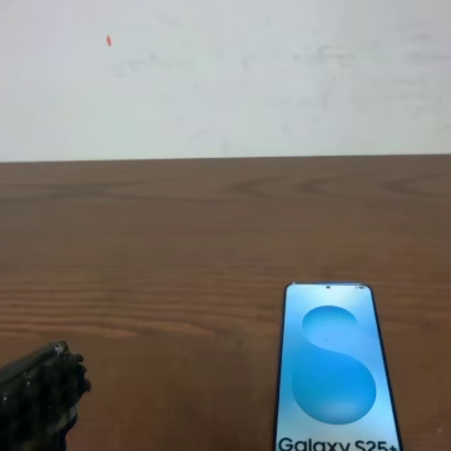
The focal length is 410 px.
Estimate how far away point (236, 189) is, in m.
0.52
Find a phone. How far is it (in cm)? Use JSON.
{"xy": [336, 407], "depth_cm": 25.4}
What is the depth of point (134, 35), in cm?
51.8
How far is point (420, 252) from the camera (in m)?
0.40
